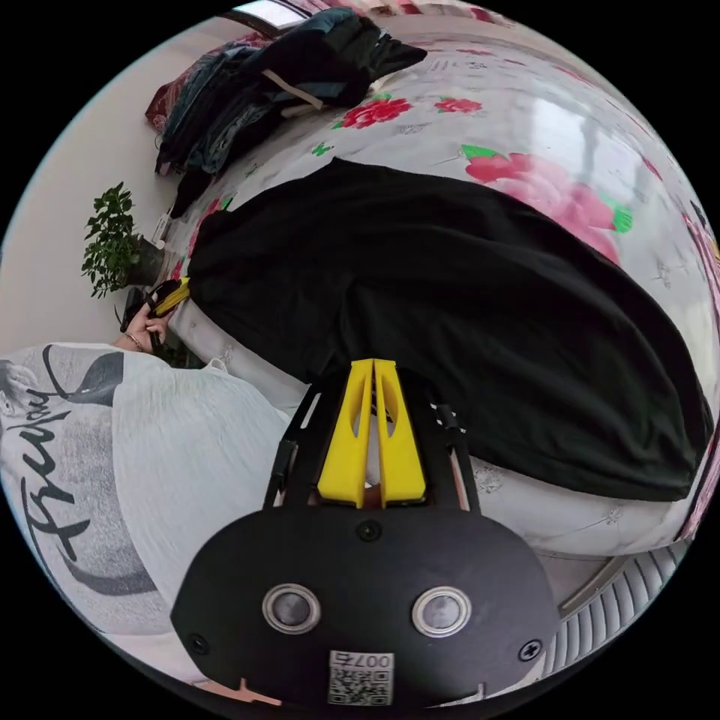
Between the spot at (531, 287) and the spot at (449, 237), the one that comes first in depth is the spot at (531, 287).
From where the picture was taken, the spot at (310, 202) is about 0.212 m away.
Looking through the camera, the spot at (339, 448) is about 0.071 m away.
In camera coordinates, the spot at (320, 269) has a depth of 0.210 m.
